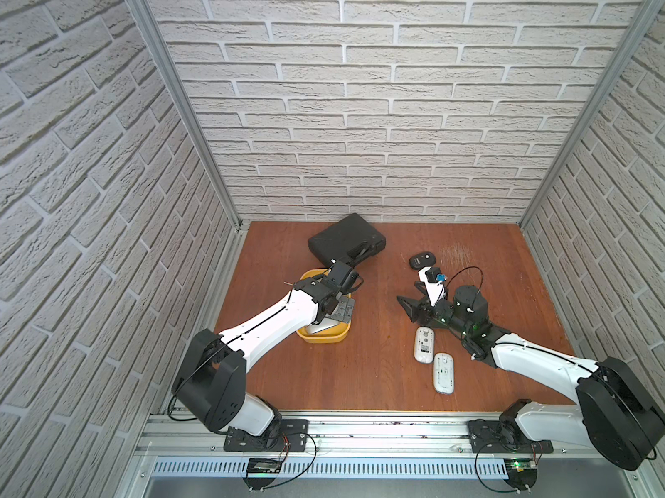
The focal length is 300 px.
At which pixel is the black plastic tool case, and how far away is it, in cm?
(350, 240), 109.4 cm
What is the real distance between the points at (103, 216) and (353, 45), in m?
0.71
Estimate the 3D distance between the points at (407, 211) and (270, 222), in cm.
56.4
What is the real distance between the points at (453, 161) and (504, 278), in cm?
45.2
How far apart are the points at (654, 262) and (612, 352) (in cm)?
27.9
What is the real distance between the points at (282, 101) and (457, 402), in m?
0.99
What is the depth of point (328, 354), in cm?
89.2
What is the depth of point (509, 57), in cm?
80.5
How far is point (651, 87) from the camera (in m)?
0.71
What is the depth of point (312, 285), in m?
0.62
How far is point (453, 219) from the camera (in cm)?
125.7
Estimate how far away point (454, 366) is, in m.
0.86
